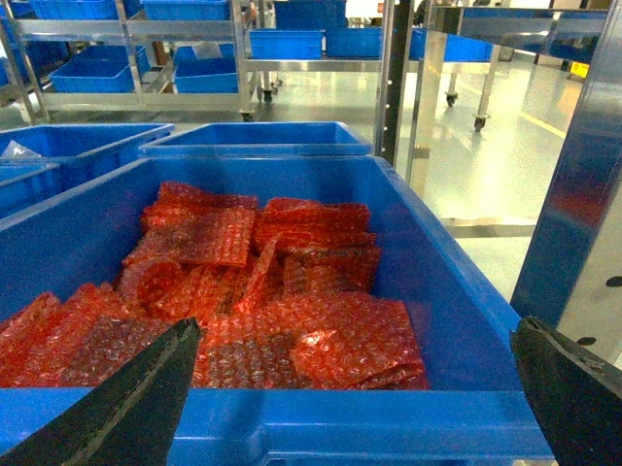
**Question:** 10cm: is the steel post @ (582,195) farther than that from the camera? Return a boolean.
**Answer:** true

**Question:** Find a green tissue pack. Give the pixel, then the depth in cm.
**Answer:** no green tissue pack visible

